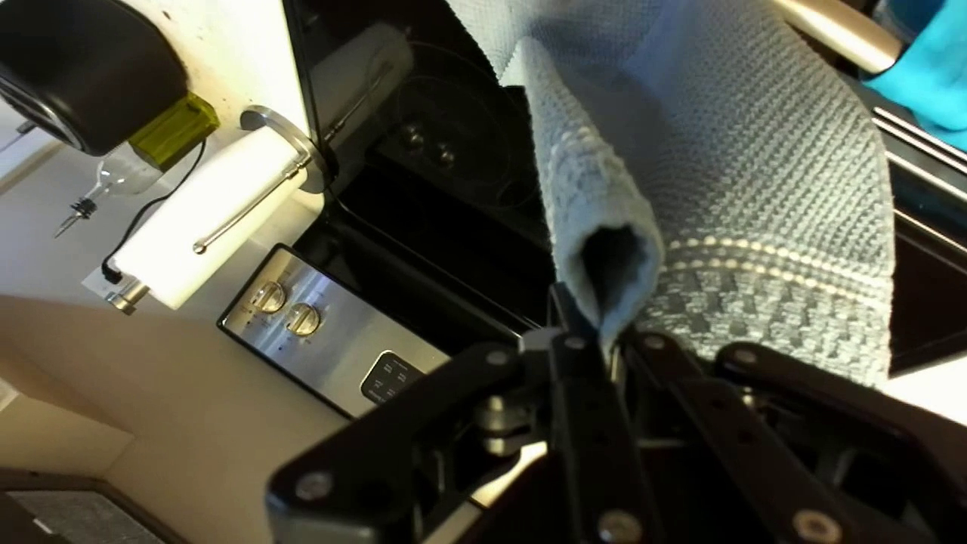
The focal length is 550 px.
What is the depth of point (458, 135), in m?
0.64
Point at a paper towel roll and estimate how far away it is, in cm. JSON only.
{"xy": [156, 258], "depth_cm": 74.3}
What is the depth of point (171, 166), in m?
0.92
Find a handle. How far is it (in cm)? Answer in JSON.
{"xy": [878, 47], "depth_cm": 40.3}
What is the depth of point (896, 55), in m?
0.40
